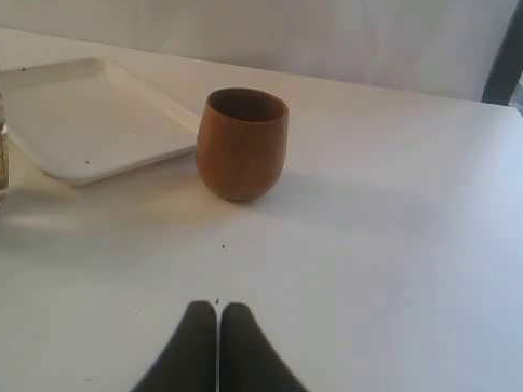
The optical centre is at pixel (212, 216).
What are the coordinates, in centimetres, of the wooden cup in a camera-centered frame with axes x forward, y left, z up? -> (39.5, -2.3, 6.4)
